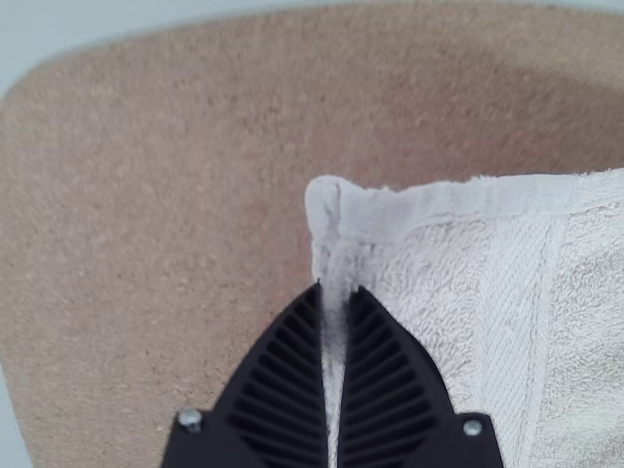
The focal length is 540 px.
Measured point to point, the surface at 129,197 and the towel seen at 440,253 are 9.8 cm apart.
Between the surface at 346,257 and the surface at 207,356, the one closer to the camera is the surface at 346,257.
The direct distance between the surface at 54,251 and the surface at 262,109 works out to 8.6 cm.
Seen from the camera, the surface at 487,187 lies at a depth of 15.0 cm.
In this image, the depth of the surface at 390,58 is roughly 16.2 cm.
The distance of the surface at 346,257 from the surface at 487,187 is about 4.6 cm.
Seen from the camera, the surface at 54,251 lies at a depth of 16.1 cm.
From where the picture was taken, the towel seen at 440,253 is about 14.5 cm away.
